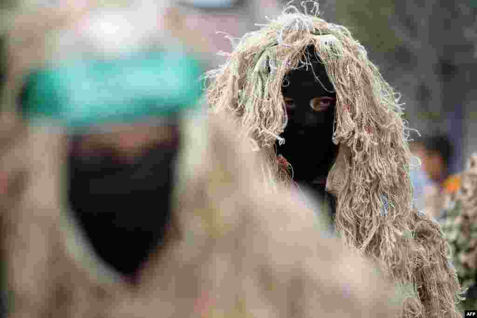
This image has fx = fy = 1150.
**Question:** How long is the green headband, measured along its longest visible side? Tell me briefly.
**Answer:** 0.2 m or so.

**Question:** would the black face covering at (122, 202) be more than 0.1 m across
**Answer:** Yes

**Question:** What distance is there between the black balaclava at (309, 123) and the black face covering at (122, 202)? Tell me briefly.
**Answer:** Close to 1.2 m.

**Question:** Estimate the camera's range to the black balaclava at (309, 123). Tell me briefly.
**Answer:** Roughly 2.6 m from the viewpoint.

